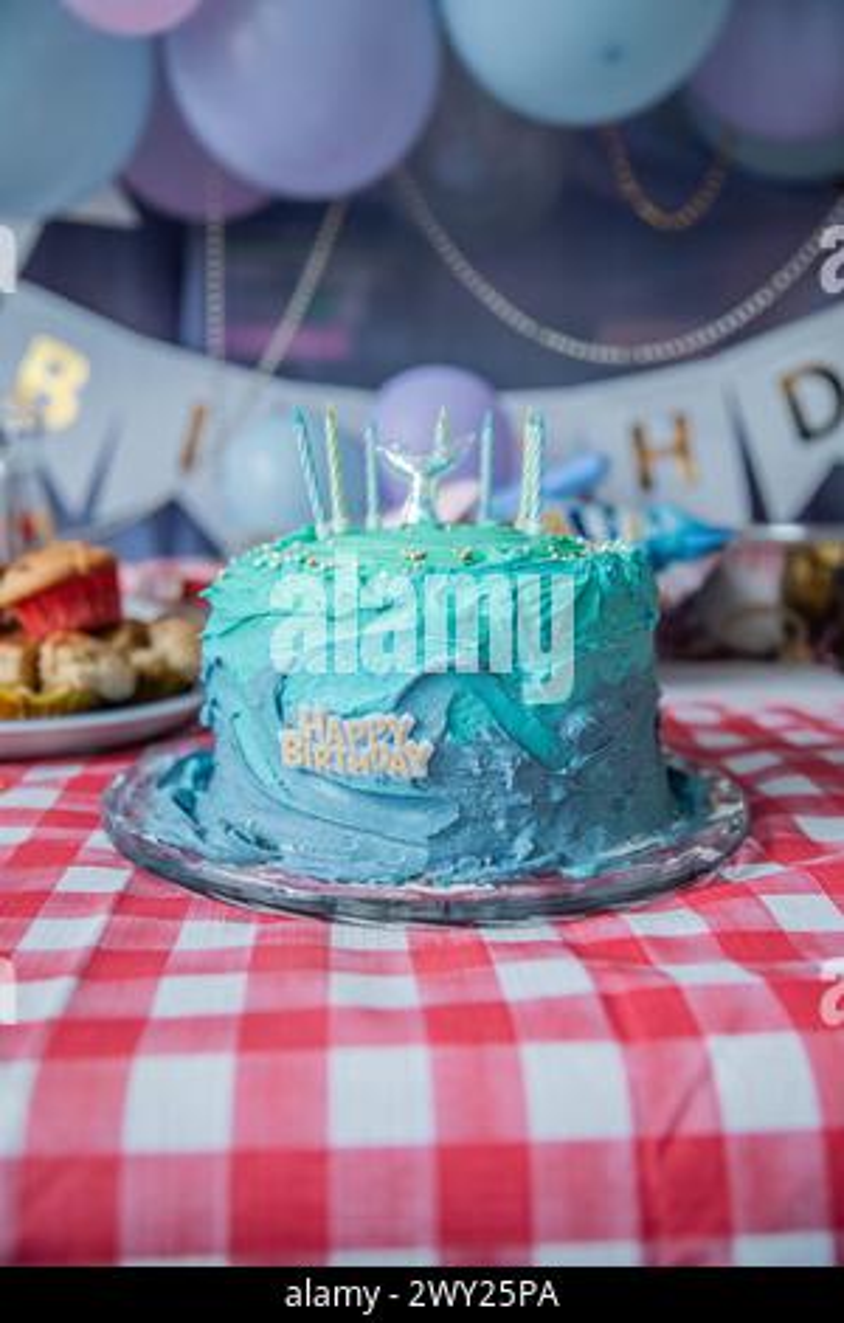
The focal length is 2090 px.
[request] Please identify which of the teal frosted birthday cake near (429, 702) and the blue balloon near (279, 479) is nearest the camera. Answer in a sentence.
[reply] The teal frosted birthday cake sits closer.
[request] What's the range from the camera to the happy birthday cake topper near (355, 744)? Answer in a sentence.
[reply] I'd estimate 94 cm.
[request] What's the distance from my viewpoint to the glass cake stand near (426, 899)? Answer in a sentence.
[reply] It's 90 cm away.
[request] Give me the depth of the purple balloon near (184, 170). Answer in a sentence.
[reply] It's roughly 208 cm from the lens.
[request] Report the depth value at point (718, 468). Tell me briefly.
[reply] Maybe 221 cm.
